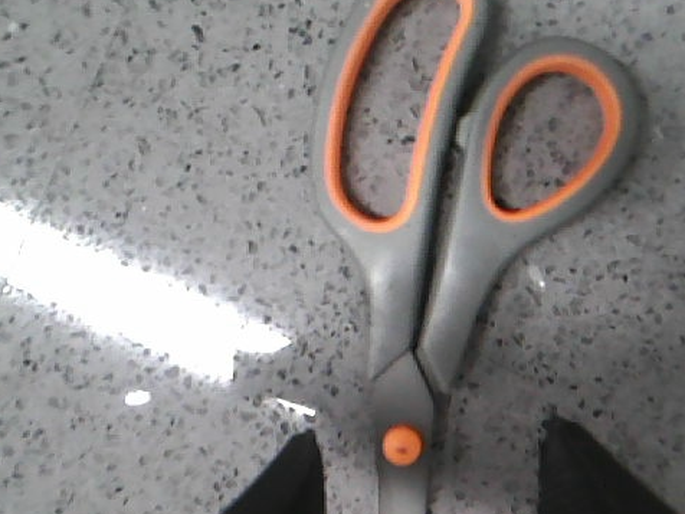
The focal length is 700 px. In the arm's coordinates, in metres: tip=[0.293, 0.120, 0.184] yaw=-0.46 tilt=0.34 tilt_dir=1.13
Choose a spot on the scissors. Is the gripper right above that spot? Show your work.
Scissors: at (412, 246)
Where the gripper would land: (442, 406)
Offset right in the image: about -0.006 m
Offset up in the image: about 0.041 m
Image right, in the arm's axes = (cos(yaw), sin(yaw)) = (cos(-0.46), sin(-0.46)) = (0.896, -0.444)
Image up, in the arm's axes = (-sin(yaw), cos(yaw)) = (0.444, 0.896)
Move = offset right * image right + offset up * image up = -0.006 * (0.896, -0.444) + 0.041 * (0.444, 0.896) = (0.013, 0.039) m
New position = tip + move = (0.293, 0.120) + (0.013, 0.039) = (0.306, 0.159) m
Length of the move = sqrt(0.013^2 + 0.039^2) = 0.041 m
Lined up (within 0.02 m)? 0.041 >= 0.02, so no
